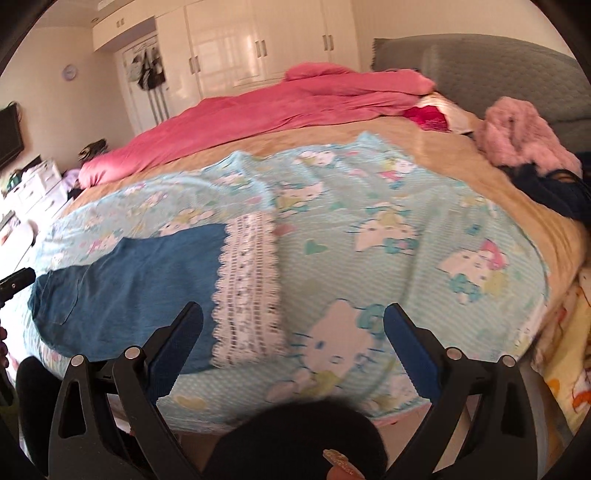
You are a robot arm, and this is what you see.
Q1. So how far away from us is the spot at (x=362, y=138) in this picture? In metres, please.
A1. 0.567 metres

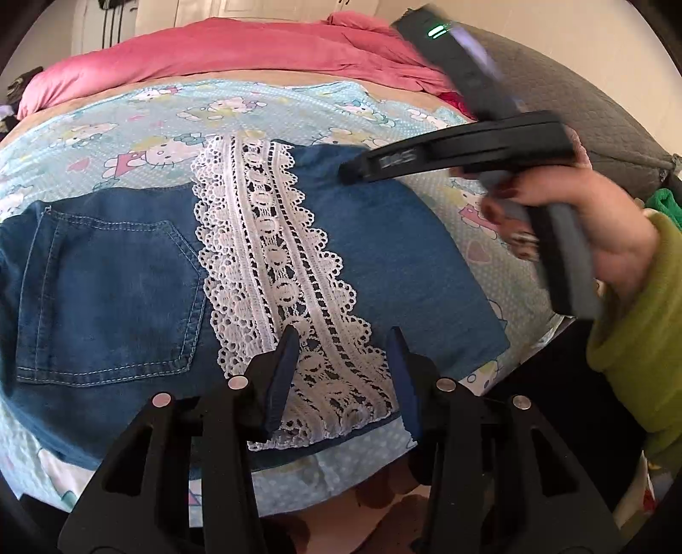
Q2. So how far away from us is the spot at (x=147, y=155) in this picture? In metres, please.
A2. 0.198 metres

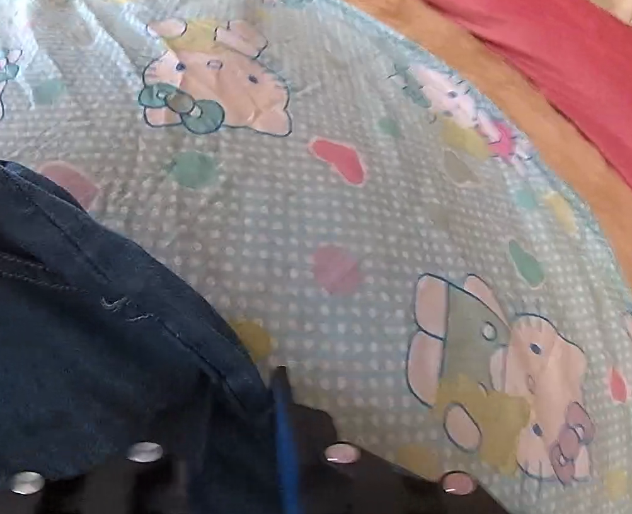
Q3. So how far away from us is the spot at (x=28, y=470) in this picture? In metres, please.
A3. 0.076 metres

